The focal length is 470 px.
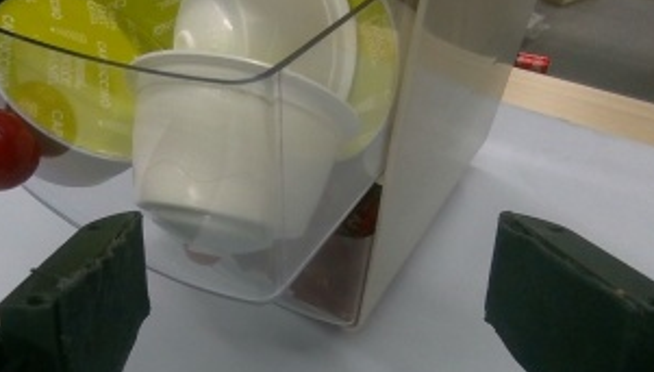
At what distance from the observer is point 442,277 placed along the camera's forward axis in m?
0.245

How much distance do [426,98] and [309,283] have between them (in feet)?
0.291

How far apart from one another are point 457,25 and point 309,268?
99 mm

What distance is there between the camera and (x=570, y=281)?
7.9 cm

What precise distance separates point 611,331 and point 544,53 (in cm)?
198.0

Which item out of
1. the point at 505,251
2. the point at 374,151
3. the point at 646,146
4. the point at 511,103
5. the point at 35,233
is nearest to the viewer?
the point at 505,251

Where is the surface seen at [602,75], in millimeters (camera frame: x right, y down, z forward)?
(935, -377, 1742)

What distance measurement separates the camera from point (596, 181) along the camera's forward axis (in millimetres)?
303

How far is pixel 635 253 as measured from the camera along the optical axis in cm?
26.4

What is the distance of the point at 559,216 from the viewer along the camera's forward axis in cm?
28.1

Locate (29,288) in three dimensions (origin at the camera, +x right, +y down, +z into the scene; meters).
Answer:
(-0.042, 0.014, 0.061)

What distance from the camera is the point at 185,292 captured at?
228 millimetres

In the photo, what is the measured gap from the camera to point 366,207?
14.9 cm

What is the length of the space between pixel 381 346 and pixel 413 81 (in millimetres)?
136

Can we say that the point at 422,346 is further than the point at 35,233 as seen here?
No

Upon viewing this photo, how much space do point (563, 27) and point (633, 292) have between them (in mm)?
2208

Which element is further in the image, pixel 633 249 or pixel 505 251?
pixel 633 249

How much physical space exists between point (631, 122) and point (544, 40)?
5.616 feet

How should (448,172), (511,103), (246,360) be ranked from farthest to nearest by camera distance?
(511,103)
(448,172)
(246,360)

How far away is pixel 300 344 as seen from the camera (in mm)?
214

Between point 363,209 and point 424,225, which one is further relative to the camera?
point 424,225

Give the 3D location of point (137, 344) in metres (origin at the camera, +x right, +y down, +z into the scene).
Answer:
(-0.087, 0.073, 0.207)

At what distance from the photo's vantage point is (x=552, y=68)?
5.791 ft
